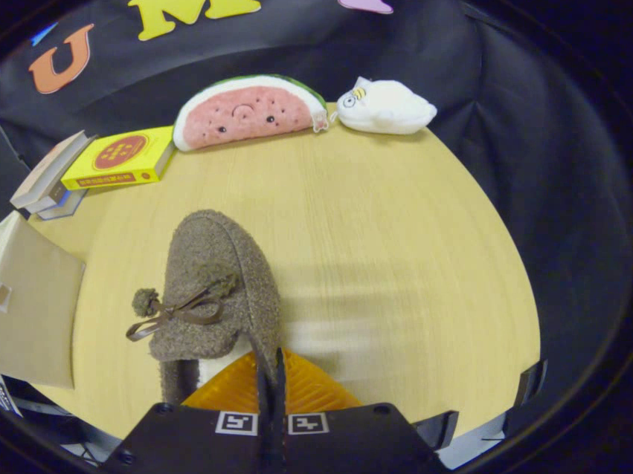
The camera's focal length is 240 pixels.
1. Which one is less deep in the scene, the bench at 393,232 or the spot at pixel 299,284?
the spot at pixel 299,284
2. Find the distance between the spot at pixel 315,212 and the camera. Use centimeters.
32.2 cm
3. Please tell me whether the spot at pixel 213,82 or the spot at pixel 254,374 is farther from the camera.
the spot at pixel 213,82
